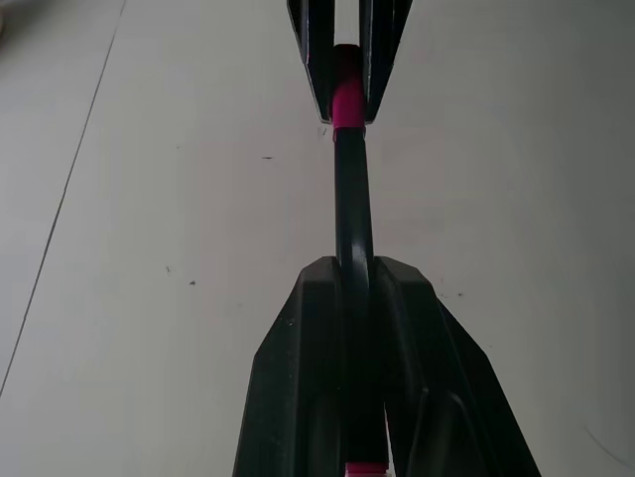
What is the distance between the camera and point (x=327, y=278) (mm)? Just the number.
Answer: 78
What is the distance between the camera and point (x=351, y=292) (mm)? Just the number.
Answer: 86
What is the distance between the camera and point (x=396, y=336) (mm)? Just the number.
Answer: 69
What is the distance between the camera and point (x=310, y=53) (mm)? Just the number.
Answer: 107
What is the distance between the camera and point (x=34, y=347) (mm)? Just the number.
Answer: 210
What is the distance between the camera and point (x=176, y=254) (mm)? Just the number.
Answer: 210
